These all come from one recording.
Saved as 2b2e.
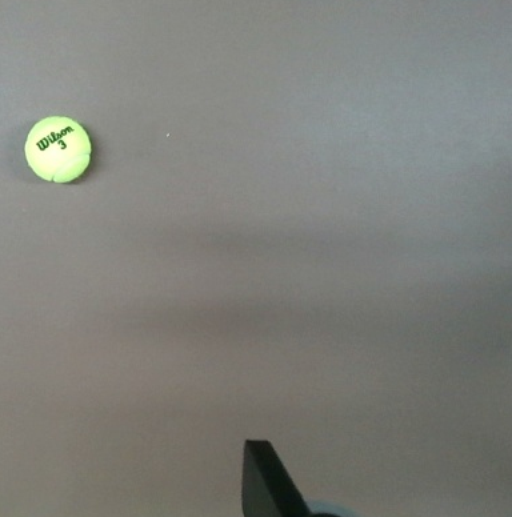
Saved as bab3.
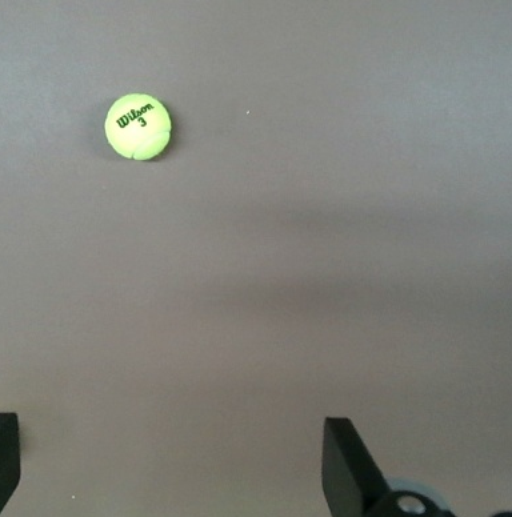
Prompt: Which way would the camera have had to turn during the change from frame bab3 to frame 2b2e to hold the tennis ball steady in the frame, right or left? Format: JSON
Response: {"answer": "left"}

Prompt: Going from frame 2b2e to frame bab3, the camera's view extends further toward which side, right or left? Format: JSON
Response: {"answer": "left"}

